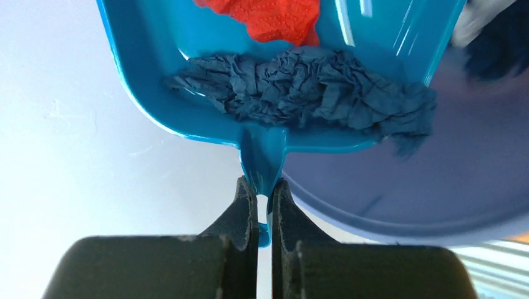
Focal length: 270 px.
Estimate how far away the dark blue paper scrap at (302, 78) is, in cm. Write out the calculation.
Actual size ≈ 3.6 cm
Edge pixels: (292, 128), (309, 47)
Size in the image = sqrt((309 - 292)^2 + (128 - 47)^2) = 83 px
Depth = focal length * actual size / size in the image = 270 * 3.6 / 83 = 11.7 cm
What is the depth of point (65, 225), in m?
0.205
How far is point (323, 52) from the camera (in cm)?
11.5
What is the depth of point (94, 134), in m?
0.217
